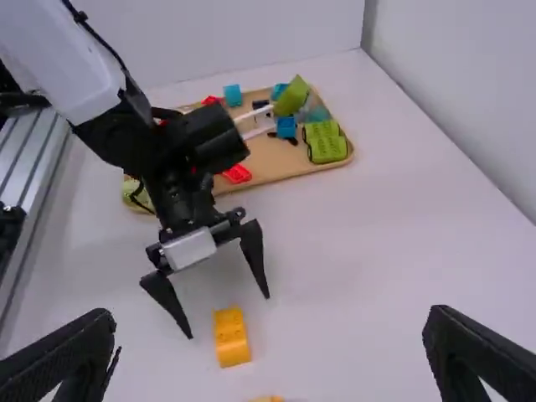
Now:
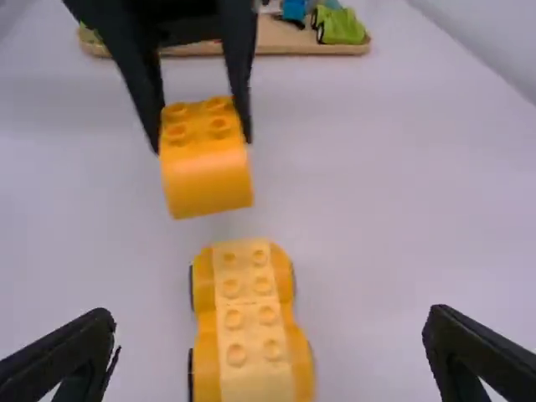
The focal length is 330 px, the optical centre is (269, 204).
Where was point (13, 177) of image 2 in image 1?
hidden
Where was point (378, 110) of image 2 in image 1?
[361, 232]
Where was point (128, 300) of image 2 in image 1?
out of view
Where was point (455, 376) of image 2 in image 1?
on the gripper
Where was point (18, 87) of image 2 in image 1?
[88, 257]
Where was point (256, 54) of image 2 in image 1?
[258, 183]
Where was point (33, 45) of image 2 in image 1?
[92, 209]
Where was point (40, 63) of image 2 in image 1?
[99, 227]
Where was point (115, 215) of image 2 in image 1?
[170, 375]
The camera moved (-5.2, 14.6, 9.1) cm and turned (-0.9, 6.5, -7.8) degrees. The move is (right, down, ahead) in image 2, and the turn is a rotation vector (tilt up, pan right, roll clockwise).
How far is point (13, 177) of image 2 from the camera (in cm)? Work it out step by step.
Same point in image 1: hidden, so can't triangulate
Depth ≈ 25.1 cm
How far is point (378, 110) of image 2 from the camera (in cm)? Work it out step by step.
Same point in image 1: (361, 232)
Lens distortion: small
Corrected for the turn = (361, 232) rotated by (0.9, -6.5, 7.8) degrees = (318, 236)
Parallax in y = 236 - 110 = 126 px
Pixels from centre = 236 - 204 = 32 px
Depth = (focal length * move down - pixels from centre * move ahead) / parallax = (330 * 14.6 - 32 * 9.1) / 126 = (4818 - 291.2) / 126 = 4526.8 / 126 = 35.9 cm
